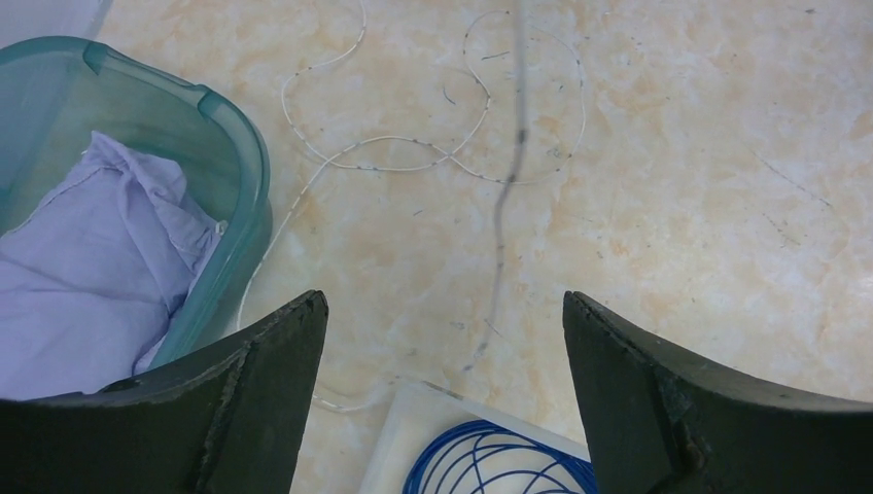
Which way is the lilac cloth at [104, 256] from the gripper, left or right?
From what I can see, left.
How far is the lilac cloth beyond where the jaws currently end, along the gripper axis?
9.5 cm along the approach axis.
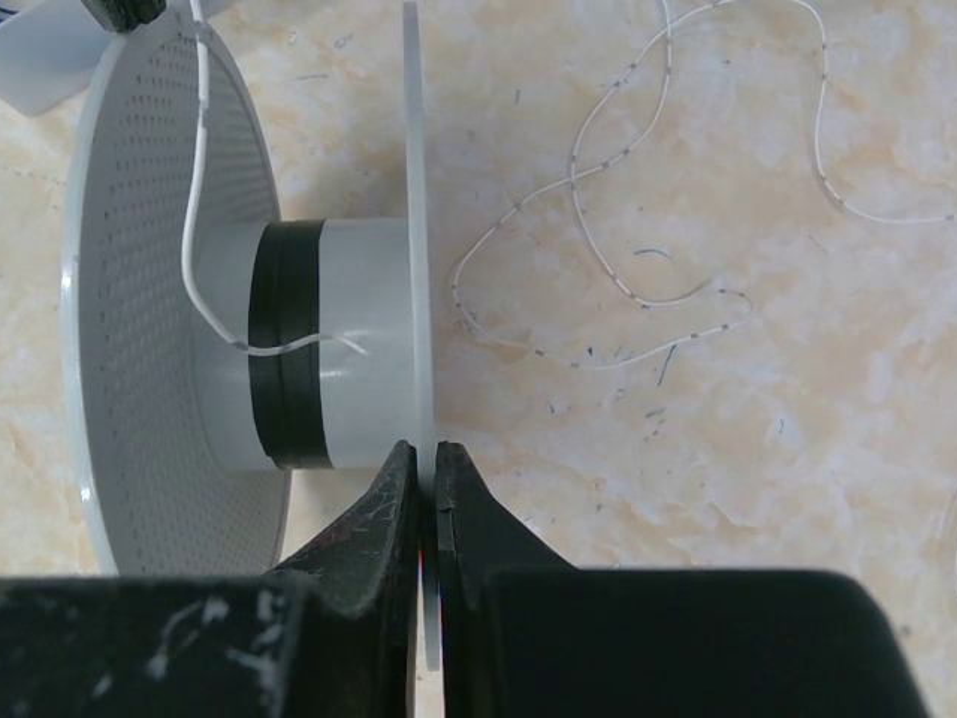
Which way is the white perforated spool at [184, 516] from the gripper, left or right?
From what I can see, left.
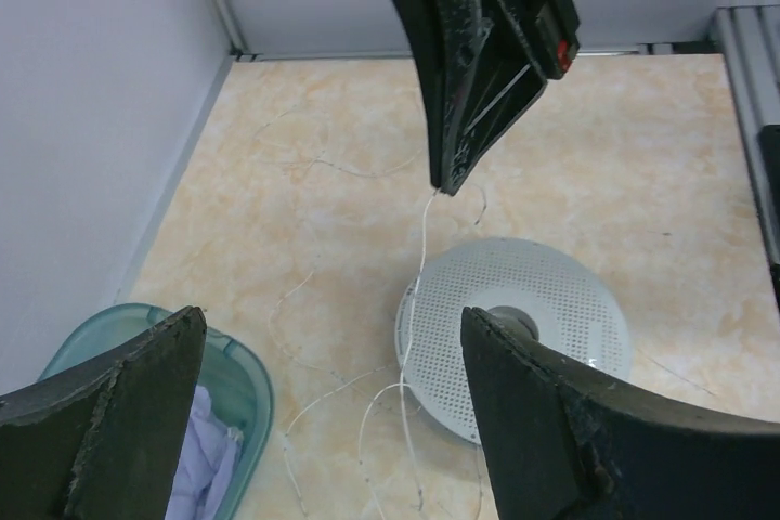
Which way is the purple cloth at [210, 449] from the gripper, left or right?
From what I can see, left.
